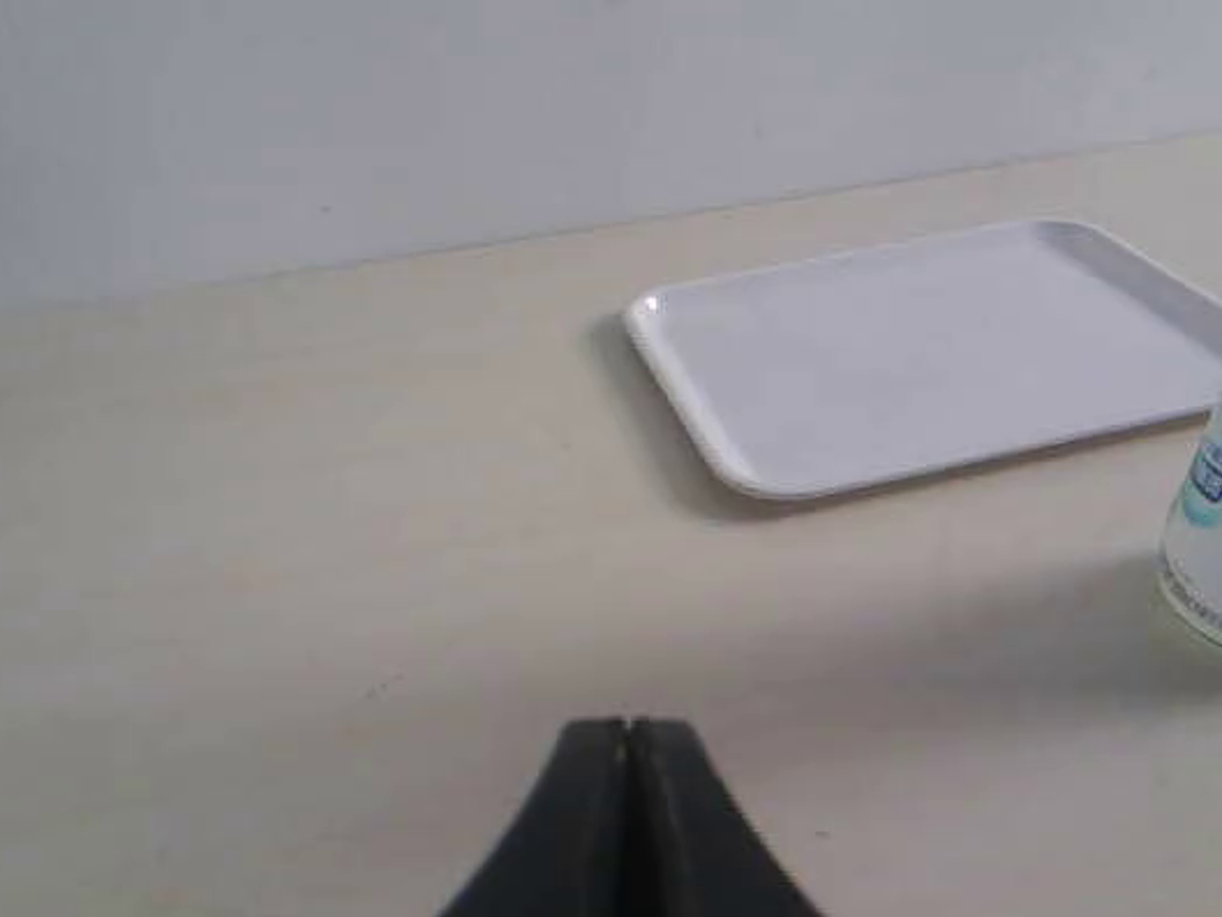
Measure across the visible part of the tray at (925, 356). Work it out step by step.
Physical size ≈ 26.6 cm
Edge pixels: (673, 404), (1218, 302)
Size in pixels = √((1218 - 673)² + (404 - 302)²) = 554 px
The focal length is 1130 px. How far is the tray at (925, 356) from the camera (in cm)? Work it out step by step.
Depth = focal length × physical size / size in pixels = 1130 × 26.6 / 554 = 54.3 cm
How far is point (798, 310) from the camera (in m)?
0.58
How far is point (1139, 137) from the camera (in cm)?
73.9
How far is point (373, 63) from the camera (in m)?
0.60
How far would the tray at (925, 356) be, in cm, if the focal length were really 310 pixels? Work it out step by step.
Depth = focal length × physical size / size in pixels = 310 × 26.6 / 554 = 14.9 cm
